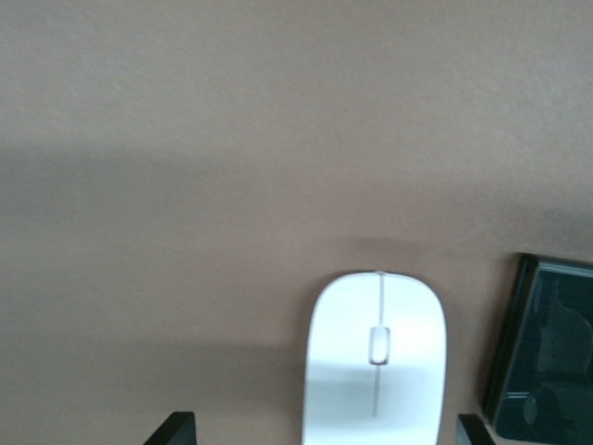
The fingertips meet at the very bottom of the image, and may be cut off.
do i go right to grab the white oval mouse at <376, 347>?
yep
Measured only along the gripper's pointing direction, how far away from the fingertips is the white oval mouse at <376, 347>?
About 0.013 meters.
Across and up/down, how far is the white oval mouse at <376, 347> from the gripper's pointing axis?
0.019 meters right; 0.032 meters up.
